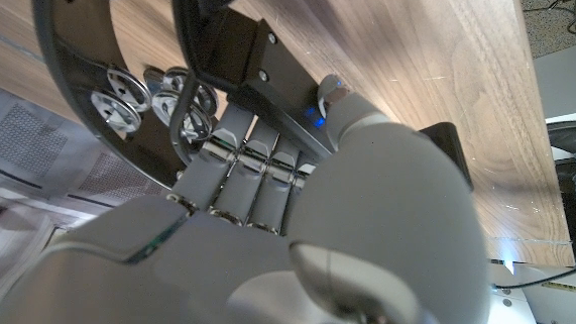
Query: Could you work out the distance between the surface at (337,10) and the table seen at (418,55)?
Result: Looks like 7.9 cm.
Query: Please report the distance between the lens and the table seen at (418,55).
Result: Its depth is about 20.3 cm.
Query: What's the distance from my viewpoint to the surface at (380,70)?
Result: Roughly 22.3 cm from the viewpoint.
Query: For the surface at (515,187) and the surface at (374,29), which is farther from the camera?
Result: The surface at (515,187), it's more distant.
